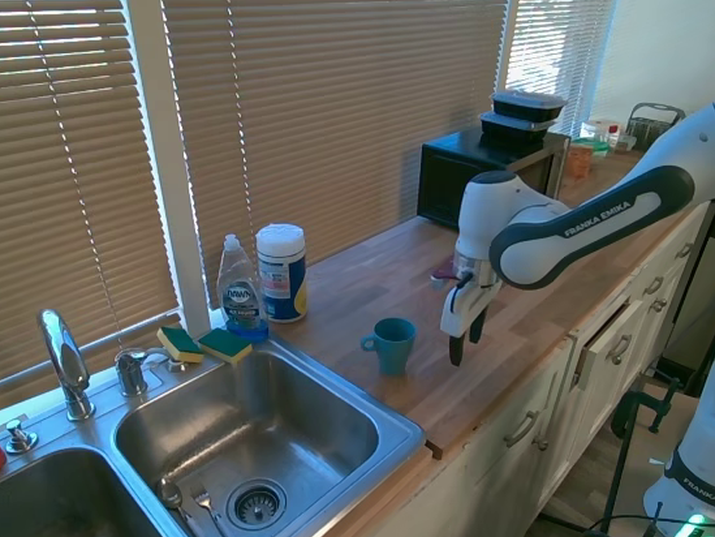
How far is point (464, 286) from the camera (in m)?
0.865
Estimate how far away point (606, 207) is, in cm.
66.2
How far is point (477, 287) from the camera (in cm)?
87.8
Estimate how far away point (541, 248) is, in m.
0.710
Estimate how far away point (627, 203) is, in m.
0.650
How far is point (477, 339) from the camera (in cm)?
102.2
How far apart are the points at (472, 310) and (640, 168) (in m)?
0.336
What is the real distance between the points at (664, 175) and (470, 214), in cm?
26.7
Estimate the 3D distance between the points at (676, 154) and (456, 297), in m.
0.350
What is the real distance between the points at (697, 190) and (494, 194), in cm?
25.4
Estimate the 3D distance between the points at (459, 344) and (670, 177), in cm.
42.2
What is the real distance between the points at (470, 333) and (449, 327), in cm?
17.2
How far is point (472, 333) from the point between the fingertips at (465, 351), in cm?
4.3
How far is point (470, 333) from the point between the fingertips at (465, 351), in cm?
4.3
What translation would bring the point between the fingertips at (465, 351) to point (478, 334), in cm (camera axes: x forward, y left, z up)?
1.3, -2.9, 3.1
